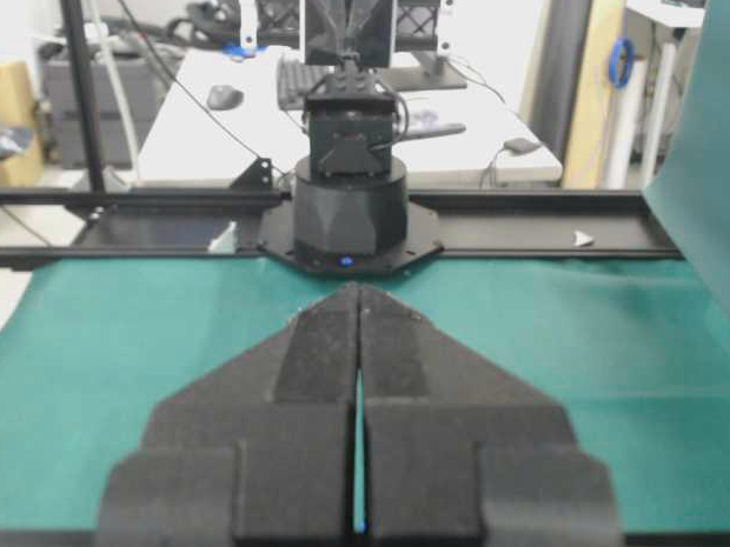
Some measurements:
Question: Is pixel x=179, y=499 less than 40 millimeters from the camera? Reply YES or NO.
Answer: NO

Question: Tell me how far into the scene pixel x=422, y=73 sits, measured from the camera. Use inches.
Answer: 61.3 inches

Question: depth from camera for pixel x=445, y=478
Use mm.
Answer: 80 millimeters

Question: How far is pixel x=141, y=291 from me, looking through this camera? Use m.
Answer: 0.756 meters

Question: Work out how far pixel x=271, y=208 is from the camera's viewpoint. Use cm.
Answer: 92.9 centimeters

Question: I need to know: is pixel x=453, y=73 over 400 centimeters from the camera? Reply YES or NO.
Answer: NO

